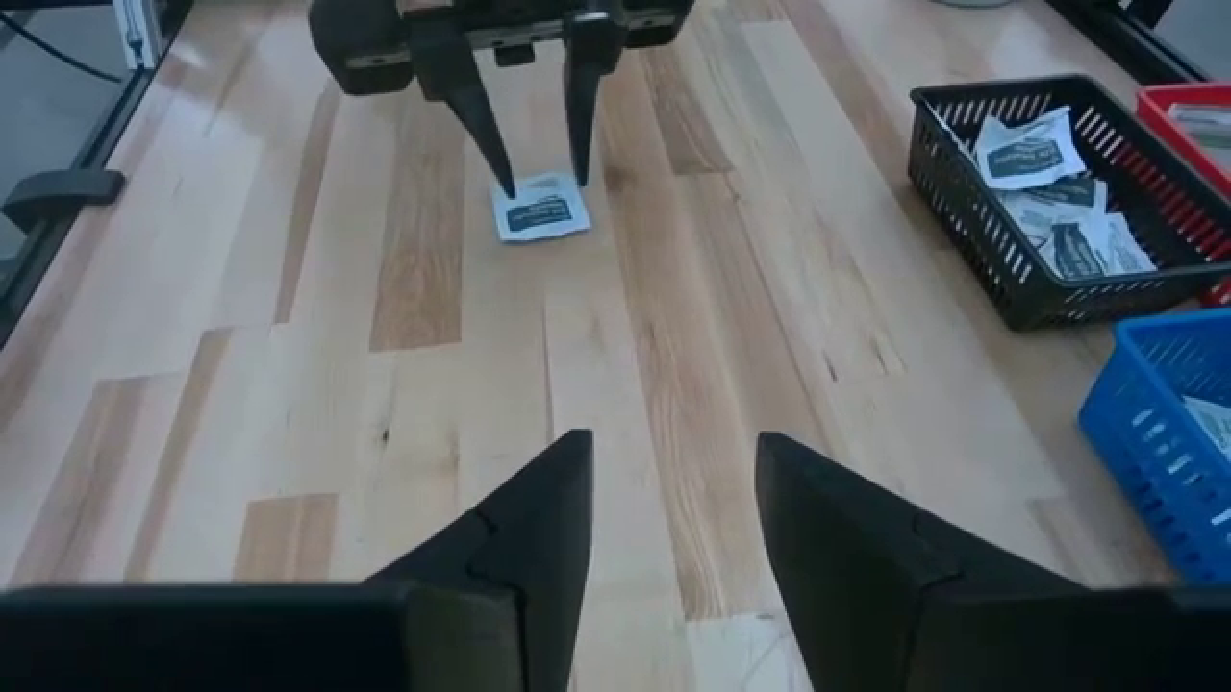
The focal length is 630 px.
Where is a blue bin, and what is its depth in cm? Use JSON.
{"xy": [1164, 460], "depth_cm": 23.8}
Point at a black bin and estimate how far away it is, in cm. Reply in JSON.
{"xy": [1178, 212], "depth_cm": 31.6}
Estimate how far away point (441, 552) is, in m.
0.064
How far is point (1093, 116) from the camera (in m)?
0.358
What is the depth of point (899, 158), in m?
0.405
